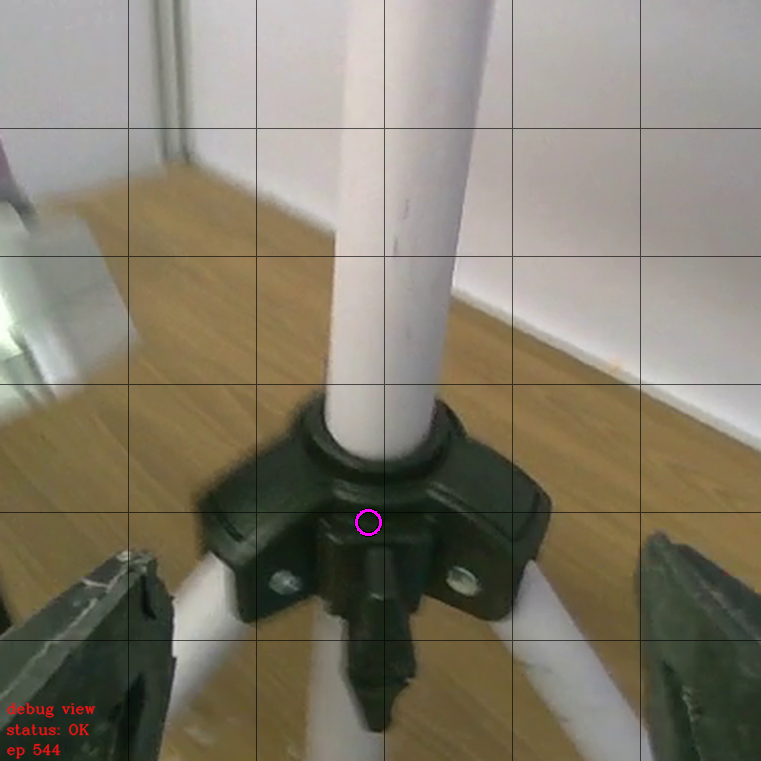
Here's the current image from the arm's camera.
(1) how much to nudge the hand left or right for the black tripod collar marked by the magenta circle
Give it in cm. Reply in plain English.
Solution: The side-to-side move that centers the gripper on the black tripod collar marked by the magenta circle is 0.6 centimeters to the left.
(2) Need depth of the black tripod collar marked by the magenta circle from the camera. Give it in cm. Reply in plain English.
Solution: The camera sees the black tripod collar marked by the magenta circle at a depth of 13.7 centimeters.
